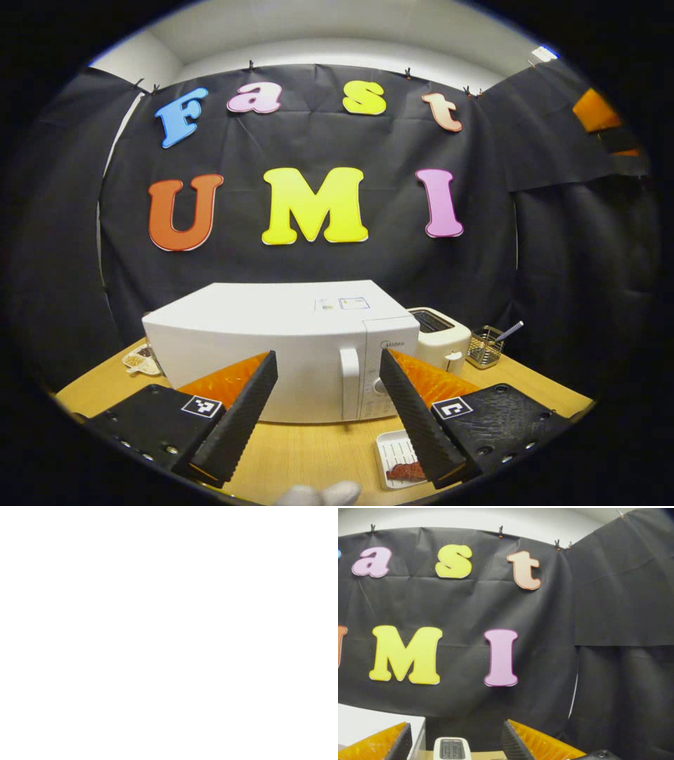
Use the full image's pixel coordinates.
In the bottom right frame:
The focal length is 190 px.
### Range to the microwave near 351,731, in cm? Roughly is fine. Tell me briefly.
In camera coordinates, the microwave near 351,731 has a depth of 30 centimeters.

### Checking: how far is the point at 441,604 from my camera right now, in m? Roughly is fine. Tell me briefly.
Seen from the camera, the point at 441,604 lies at a depth of 0.84 meters.

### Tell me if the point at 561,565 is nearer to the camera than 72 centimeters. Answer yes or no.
No.

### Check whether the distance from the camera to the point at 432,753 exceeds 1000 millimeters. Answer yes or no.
No.

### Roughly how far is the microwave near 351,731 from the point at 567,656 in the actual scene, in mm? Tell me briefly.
Taking depth into account, the microwave near 351,731 and the point at 567,656 are 1022 millimeters apart.

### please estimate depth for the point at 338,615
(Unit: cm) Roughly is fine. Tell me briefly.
The estimated depth of the point at 338,615 from the camera is 62 centimeters.

